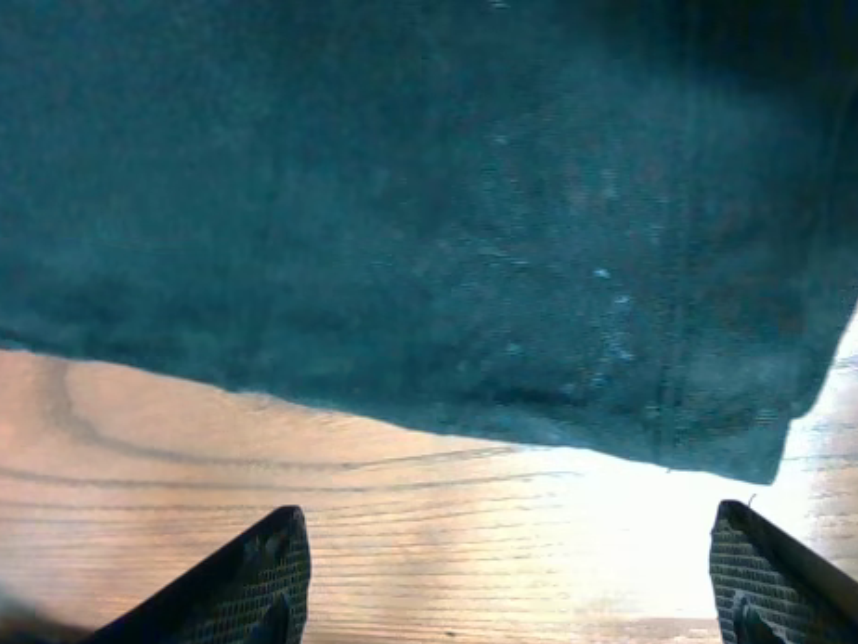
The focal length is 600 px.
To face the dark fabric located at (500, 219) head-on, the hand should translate 0.001 m left and 0.042 m up.
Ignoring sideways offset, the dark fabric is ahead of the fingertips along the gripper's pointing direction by 0.043 m.
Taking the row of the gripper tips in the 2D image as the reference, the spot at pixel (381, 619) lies below it.
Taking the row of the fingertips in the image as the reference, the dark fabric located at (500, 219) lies above it.
